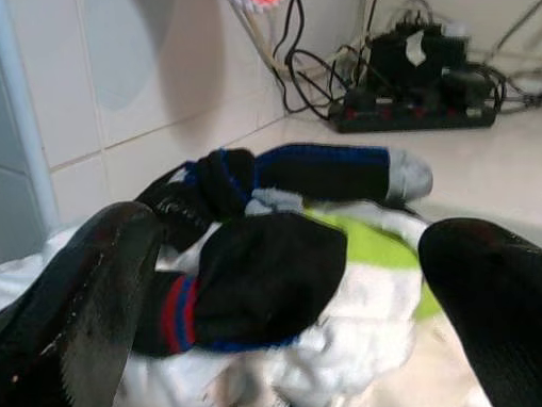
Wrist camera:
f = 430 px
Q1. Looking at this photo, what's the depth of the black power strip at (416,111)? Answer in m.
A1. 0.664 m.

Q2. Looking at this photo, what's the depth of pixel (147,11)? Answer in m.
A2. 0.388 m.

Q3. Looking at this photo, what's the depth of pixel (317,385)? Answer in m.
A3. 0.208 m.

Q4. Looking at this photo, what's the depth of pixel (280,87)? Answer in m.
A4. 0.640 m.

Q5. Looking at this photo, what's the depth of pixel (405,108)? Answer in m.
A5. 0.667 m.

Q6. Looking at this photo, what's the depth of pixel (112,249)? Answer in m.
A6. 0.075 m.

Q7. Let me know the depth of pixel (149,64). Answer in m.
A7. 0.407 m.

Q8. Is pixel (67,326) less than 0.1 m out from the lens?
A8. Yes.

